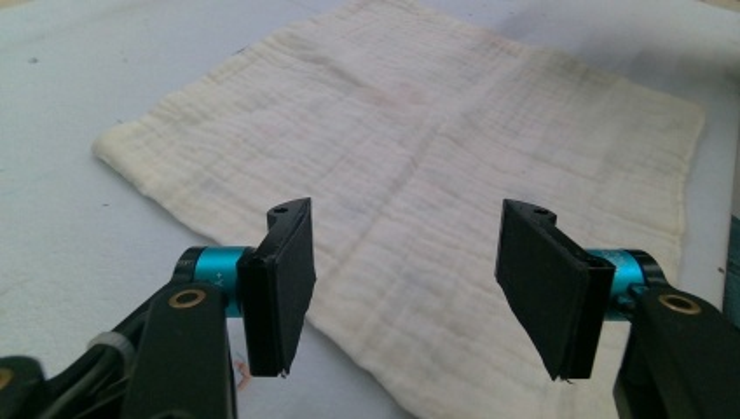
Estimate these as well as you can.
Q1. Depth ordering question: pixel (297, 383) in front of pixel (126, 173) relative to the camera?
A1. yes

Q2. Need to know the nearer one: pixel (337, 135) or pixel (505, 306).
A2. pixel (505, 306)

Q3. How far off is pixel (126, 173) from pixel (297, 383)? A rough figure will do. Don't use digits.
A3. fourteen centimetres

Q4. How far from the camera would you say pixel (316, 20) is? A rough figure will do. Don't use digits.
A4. thirty-two centimetres

